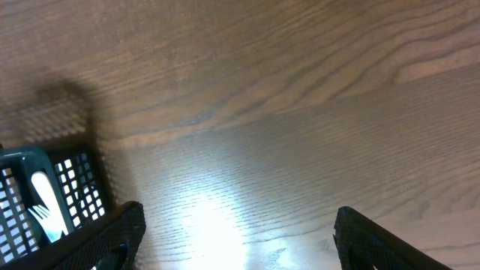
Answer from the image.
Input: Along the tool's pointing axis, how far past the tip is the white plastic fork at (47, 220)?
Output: 17.4 cm
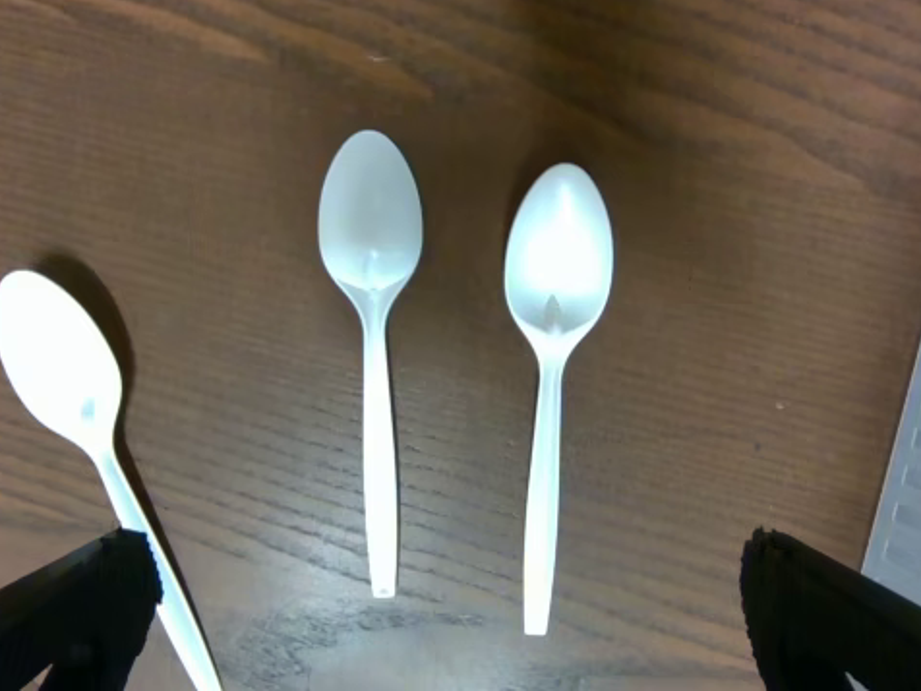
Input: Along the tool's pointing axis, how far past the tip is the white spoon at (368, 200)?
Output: 15.2 cm
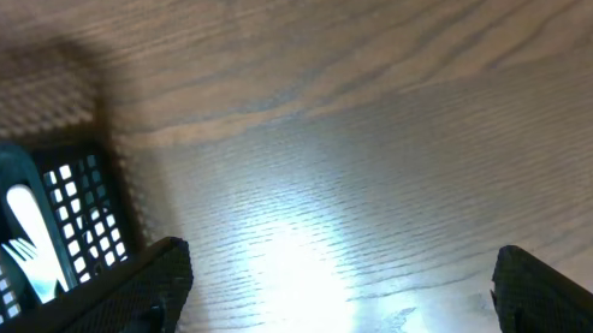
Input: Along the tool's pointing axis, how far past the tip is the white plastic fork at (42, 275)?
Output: 17.2 cm
